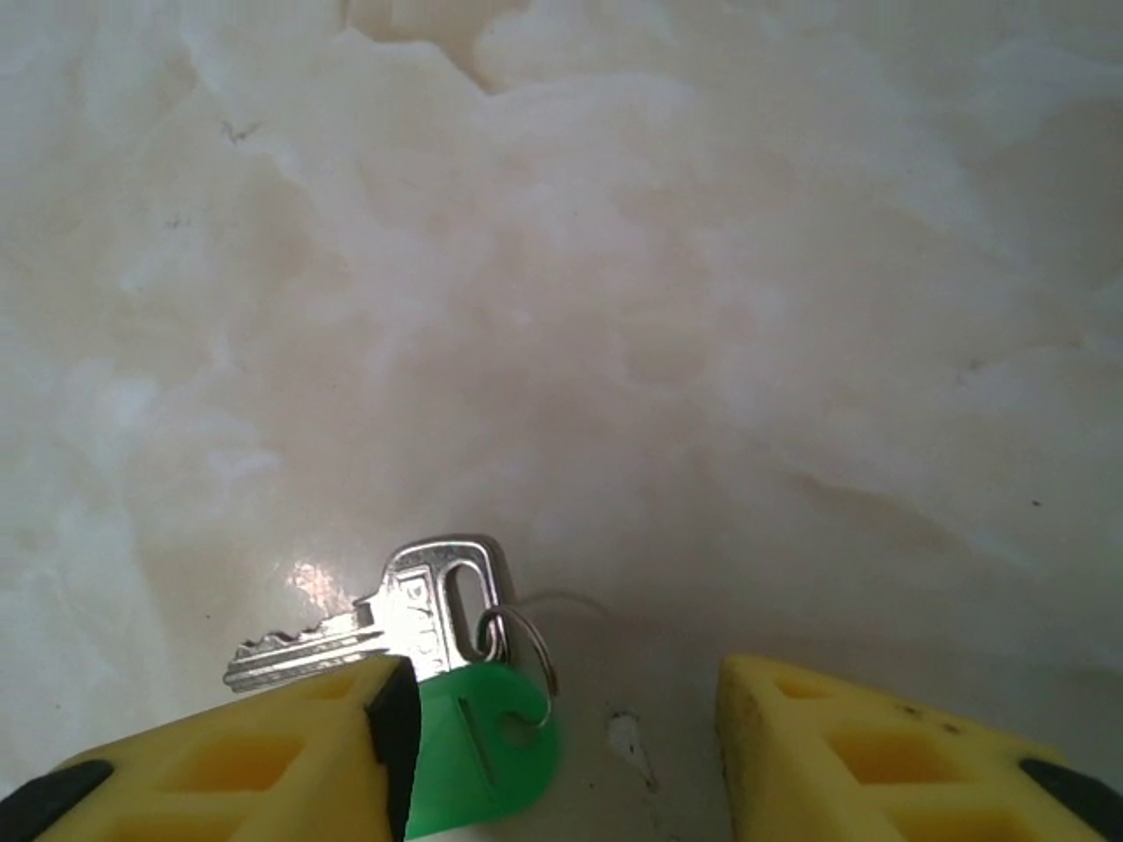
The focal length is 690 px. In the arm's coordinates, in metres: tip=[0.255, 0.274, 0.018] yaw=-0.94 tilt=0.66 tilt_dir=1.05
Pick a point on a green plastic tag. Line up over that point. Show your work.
Green plastic tag: at (483, 746)
Where the gripper would land: (581, 677)
Gap right in the picture ≈ -0.015 m
Gap up in the picture ≈ -0.010 m
Picture right, in the arm's axes = (cos(yaw), sin(yaw)) = (cos(-0.94), sin(-0.94)) = (0.590, -0.808)
Picture up, in the arm's axes = (-sin(yaw), cos(yaw)) = (0.808, 0.590)
Move = gap right · picture right + gap up · picture up = -0.015 · (0.590, -0.808) + (-0.010) · (0.808, 0.590) = (-0.017, 0.006) m
New position = tip + move = (0.255, 0.274) + (-0.017, 0.006) = (0.238, 0.280) m
Length of the move = √((-0.017)² + 0.006²) = 0.018 m
Lined up to begin with (within 0.02 m)? 0.018 < 0.02, so yes
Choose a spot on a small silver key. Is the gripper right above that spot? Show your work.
Small silver key: at (379, 623)
Where the gripper would land: (581, 677)
Gap right in the picture ≈ -0.032 m
Gap up in the picture ≈ 0.006 m
Picture right, in the arm's axes = (cos(yaw), sin(yaw)) = (cos(-0.94), sin(-0.94)) = (0.590, -0.808)
Picture up, in the arm's axes = (-sin(yaw), cos(yaw)) = (0.808, 0.590)
Move = gap right · picture right + gap up · picture up = -0.032 · (0.590, -0.808) + 0.006 · (0.808, 0.590) = (-0.014, 0.029) m
New position = tip + move = (0.255, 0.274) + (-0.014, 0.029) = (0.241, 0.303) m
Length of the move = √((-0.014)² + 0.029²) = 0.032 m
Lined up (within 0.02 m)? 0.032 ≥ 0.02, so no
